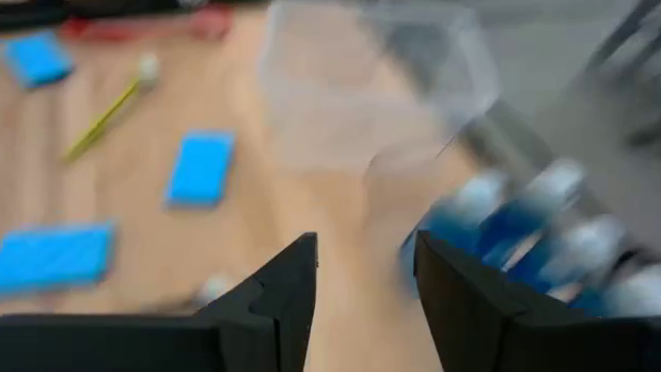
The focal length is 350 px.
Prompt: the camera and point (x=554, y=30) more than 5.3 ft apart?
a) No b) Yes
Response: b)

Prompt: how far between point (x=496, y=27) and point (x=568, y=72)
a) 1.0 ft b) 1.9 ft
Response: b)

Prompt: Would you say point (x=568, y=72) or point (x=564, y=10) is farther from the camera?
a) point (x=564, y=10) b) point (x=568, y=72)
Response: a)

Prompt: Please determine whether point (x=650, y=312) is closer to the camera than point (x=356, y=30).
a) Yes b) No
Response: a)

Prompt: Estimate depth: point (x=496, y=27).
a) 8.2 ft b) 15.0 ft
Response: a)

Prompt: So how far away from us is point (x=641, y=123) in this picture?
a) 6.7 ft b) 4.4 ft
Response: a)

Prompt: Point (x=641, y=123) from point (x=650, y=312), distance?
a) 4.2 ft b) 1.2 ft c) 2.2 ft d) 8.1 ft
Response: d)

